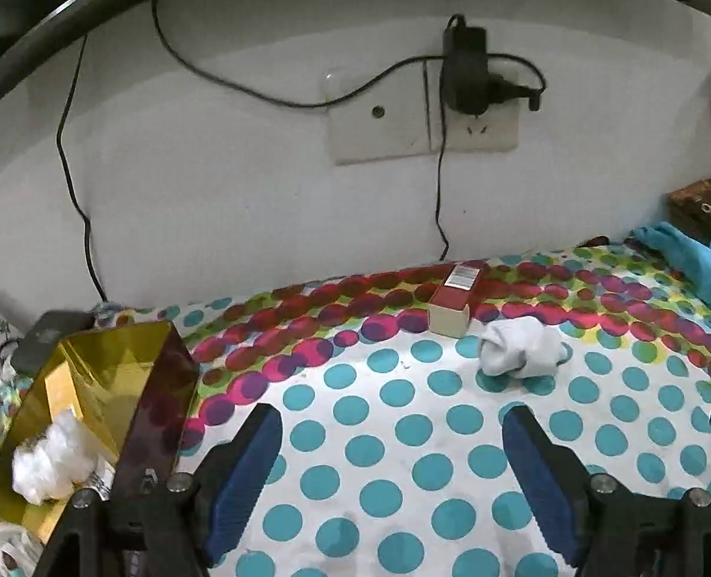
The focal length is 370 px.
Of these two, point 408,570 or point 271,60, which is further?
point 271,60

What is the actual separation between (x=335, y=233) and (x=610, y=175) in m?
0.31

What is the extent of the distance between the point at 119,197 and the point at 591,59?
1.595 feet

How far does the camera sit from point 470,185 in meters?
0.33

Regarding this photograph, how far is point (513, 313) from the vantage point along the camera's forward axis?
29.1 cm

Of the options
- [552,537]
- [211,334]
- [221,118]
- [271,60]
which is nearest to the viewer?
[552,537]

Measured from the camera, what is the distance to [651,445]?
161mm

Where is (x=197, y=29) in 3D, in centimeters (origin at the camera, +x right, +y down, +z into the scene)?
(-14.0, -22.0, 23.2)

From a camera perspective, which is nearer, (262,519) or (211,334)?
(262,519)

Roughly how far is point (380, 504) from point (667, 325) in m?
0.29

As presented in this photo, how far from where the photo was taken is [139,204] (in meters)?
0.32

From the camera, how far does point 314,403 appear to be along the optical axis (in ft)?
0.81

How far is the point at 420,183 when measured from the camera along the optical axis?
0.33 metres

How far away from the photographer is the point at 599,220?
35.1 cm

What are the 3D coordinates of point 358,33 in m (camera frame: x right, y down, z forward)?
(-0.003, -0.209, 0.246)

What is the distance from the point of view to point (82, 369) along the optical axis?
11.12 inches

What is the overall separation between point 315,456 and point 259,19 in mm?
332

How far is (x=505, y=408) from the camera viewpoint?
218 millimetres

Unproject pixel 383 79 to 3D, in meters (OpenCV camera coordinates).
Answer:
(0.020, -0.174, 0.267)

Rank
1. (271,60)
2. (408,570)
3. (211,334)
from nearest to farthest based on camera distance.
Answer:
(408,570) < (271,60) < (211,334)

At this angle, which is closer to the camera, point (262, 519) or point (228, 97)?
point (262, 519)

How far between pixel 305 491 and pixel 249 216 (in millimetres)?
247

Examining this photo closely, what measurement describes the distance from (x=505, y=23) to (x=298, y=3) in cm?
17.6
